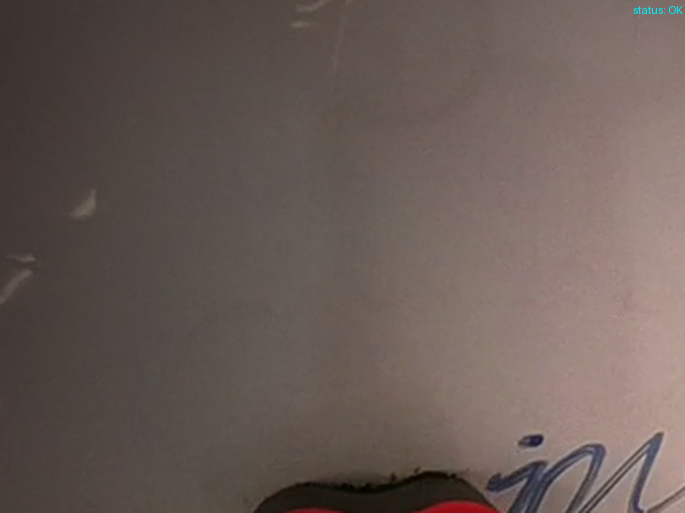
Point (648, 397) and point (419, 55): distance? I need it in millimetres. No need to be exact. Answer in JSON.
{"result_mm": 70}
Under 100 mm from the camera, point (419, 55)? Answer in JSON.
{"result": true}
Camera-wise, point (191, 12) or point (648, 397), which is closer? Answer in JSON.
{"result": "point (191, 12)"}
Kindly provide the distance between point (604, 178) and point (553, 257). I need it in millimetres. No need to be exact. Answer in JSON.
{"result_mm": 13}
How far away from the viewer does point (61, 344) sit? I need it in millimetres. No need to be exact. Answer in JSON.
{"result_mm": 77}
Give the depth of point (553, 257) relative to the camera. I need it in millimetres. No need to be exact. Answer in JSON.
{"result_mm": 86}
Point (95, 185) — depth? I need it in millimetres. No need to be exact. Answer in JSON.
{"result_mm": 71}
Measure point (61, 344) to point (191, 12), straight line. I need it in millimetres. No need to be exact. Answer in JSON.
{"result_mm": 44}
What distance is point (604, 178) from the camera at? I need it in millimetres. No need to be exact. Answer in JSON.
{"result_mm": 83}
